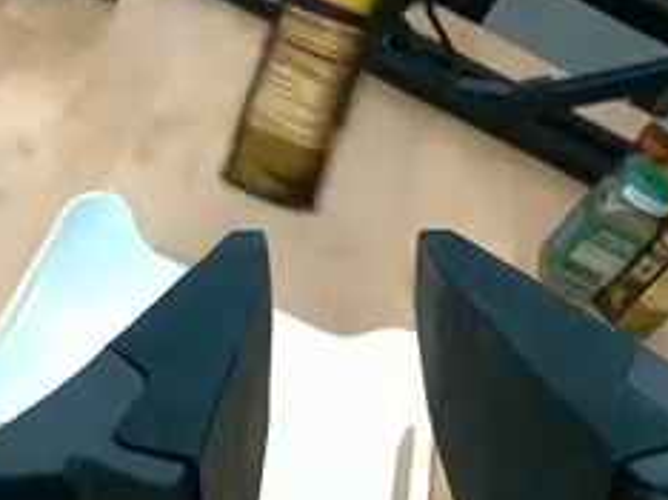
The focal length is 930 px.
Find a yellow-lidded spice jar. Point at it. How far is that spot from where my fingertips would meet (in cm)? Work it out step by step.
Where the fingertips would meet: at (338, 285), depth ≈ 11.0 cm
Yellow-lidded spice jar: at (292, 112), depth ≈ 41.0 cm
Forward = object depth − fingertip depth = 41.0 − 11.0 = 30.0 cm
Right of the fingertips ≈ 0.7 cm
Down from the fingertips ≈ -2.4 cm
Straight-line distance = √(forward² + right² + down²) = √(30.0² + 0.7² + (-2.4)²) = 30.1 cm
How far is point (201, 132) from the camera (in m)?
0.640
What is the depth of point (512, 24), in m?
1.075
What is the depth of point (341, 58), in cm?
40.2
